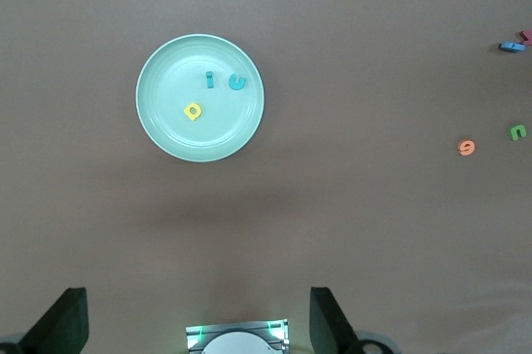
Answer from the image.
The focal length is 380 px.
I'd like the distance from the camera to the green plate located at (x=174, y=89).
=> about 59.8 centimetres
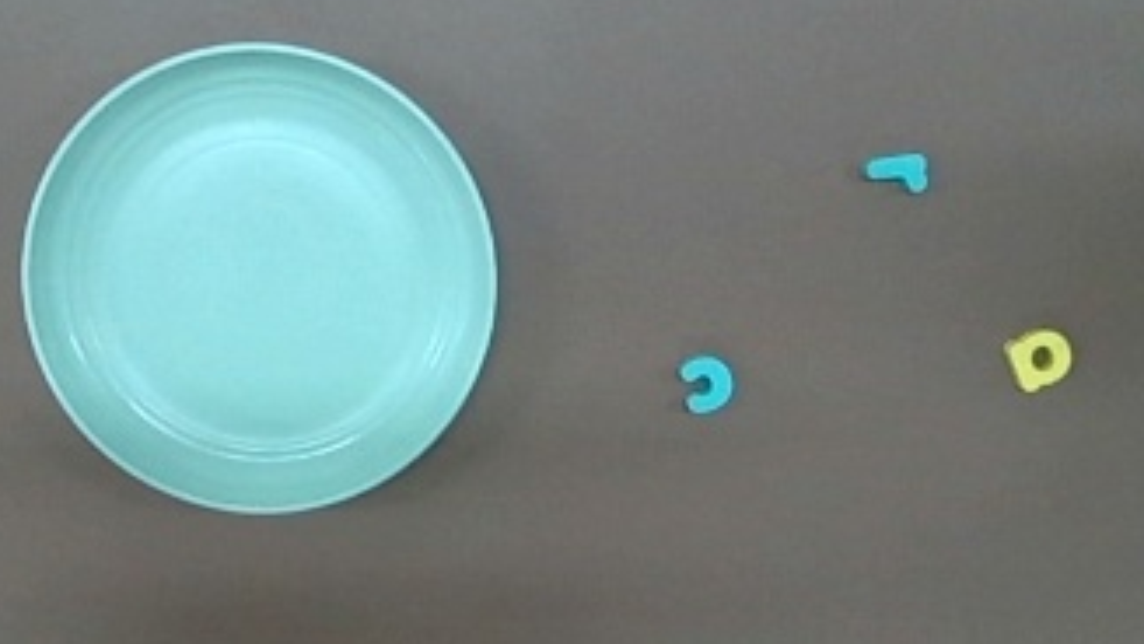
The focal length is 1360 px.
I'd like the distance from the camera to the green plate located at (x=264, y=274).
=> about 58.5 centimetres
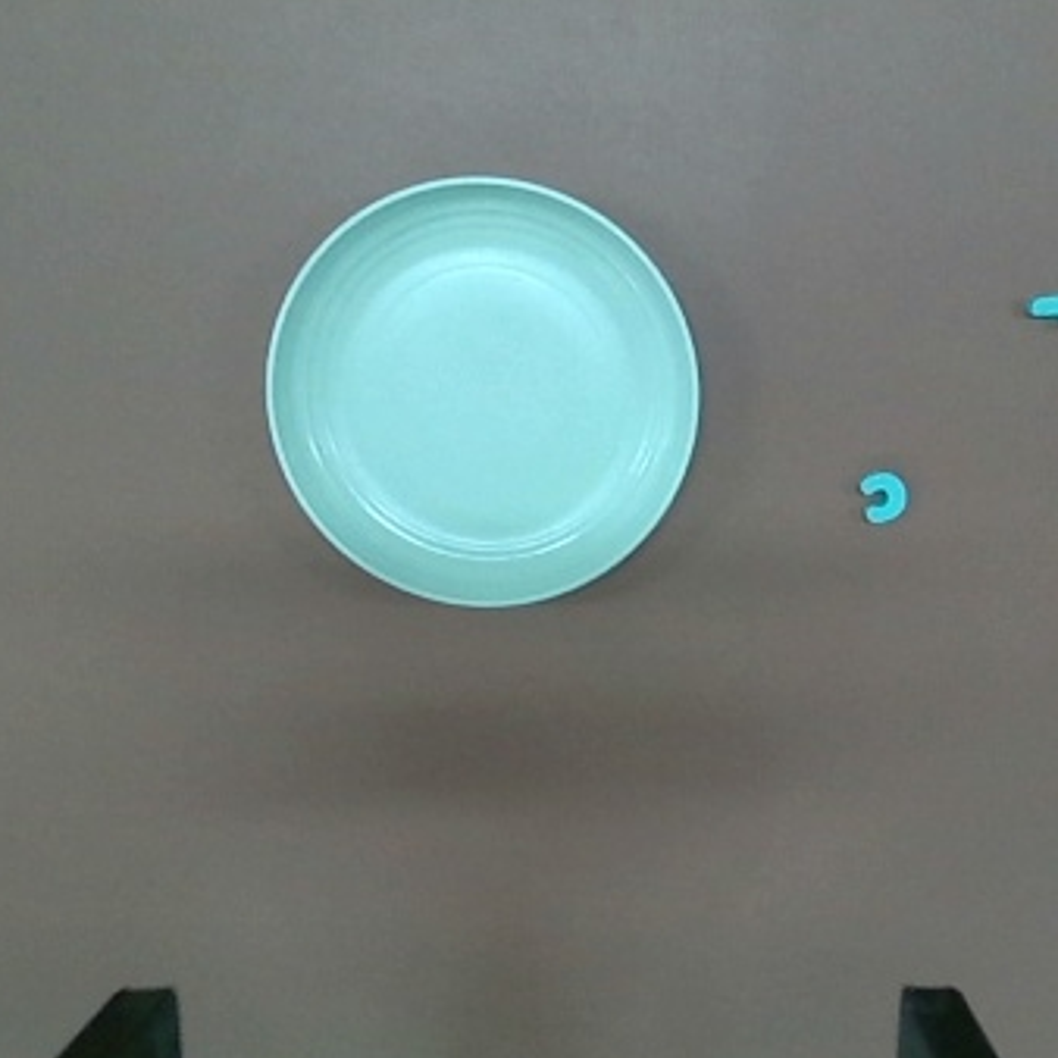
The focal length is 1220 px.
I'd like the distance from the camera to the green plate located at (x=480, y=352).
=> about 57.1 centimetres
